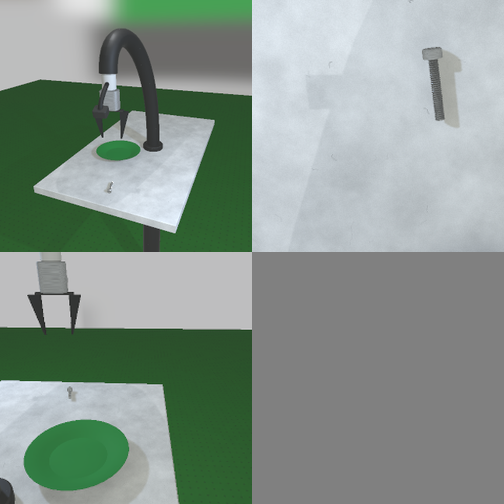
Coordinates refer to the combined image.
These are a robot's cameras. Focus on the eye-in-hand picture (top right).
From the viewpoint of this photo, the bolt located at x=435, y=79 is 0.279 meters away.
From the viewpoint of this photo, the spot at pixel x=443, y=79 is 0.289 meters away.
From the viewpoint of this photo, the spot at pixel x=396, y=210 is 0.331 meters away.
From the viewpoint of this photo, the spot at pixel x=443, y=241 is 0.335 meters away.
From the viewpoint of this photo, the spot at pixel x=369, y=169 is 0.321 meters away.
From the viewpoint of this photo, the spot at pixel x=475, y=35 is 0.275 meters away.
